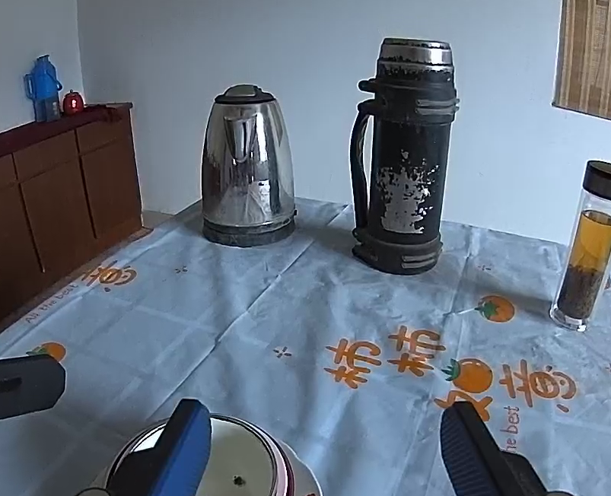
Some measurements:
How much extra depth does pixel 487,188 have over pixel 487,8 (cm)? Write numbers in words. twenty-nine centimetres
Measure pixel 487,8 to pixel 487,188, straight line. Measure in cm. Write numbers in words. seventy-five centimetres
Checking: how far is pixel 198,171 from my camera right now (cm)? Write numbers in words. two hundred forty-nine centimetres
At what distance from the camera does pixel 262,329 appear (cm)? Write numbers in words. fifty-five centimetres
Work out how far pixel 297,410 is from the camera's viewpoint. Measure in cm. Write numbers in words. forty-three centimetres
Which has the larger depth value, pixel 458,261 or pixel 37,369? pixel 458,261
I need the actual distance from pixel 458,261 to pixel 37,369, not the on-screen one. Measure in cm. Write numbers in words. sixty-seven centimetres
